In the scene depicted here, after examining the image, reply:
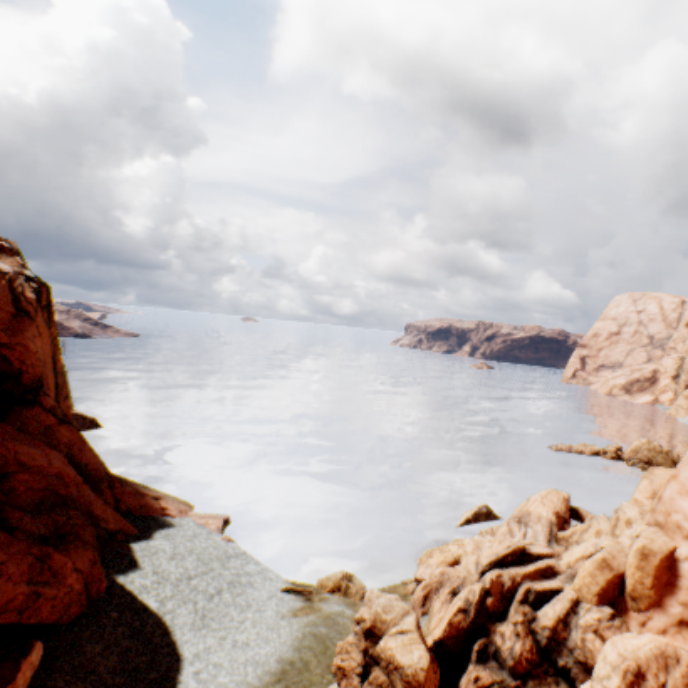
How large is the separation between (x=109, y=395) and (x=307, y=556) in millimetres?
49059

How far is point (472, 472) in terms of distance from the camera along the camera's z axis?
157 ft

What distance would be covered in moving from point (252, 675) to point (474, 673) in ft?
23.0

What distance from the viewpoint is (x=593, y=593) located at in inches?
672

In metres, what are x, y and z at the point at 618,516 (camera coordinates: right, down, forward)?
(9.98, 6.19, 18.91)

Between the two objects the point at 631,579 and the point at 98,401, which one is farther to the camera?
the point at 98,401

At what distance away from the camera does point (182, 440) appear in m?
51.5

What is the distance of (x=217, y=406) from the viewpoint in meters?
68.6

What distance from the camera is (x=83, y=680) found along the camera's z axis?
663 inches

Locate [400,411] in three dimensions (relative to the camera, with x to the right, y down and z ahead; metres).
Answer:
(8.28, 9.25, 75.36)

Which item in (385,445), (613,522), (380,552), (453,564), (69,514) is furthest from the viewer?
(385,445)

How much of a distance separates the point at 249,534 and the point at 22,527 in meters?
14.0

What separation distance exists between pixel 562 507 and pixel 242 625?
528 inches

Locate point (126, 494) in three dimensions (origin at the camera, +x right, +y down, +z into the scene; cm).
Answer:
(-1143, 794, 3162)

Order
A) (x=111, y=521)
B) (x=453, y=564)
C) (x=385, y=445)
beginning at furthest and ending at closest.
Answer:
(x=385, y=445) → (x=111, y=521) → (x=453, y=564)

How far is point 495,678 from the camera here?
17.2m

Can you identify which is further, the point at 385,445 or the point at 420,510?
the point at 385,445

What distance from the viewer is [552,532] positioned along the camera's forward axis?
21414mm

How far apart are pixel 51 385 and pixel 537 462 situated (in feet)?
138

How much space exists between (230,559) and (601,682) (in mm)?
19781

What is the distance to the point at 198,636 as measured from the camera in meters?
20.2

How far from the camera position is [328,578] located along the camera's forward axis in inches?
1037
